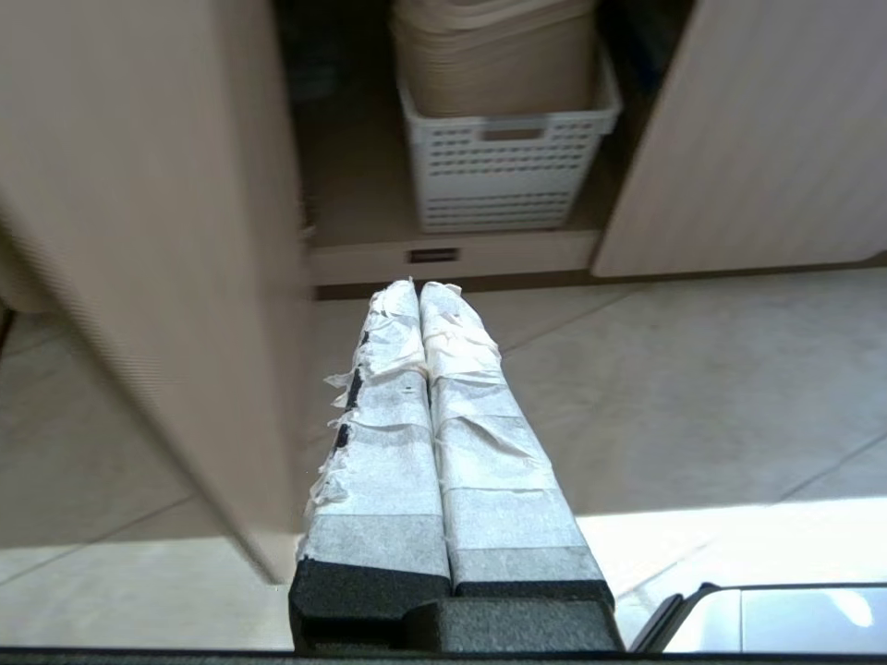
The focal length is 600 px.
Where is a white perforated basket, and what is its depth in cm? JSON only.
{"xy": [500, 167], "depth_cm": 78.6}
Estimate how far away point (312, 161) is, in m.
0.998
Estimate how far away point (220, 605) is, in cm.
68.5
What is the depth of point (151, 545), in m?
0.722
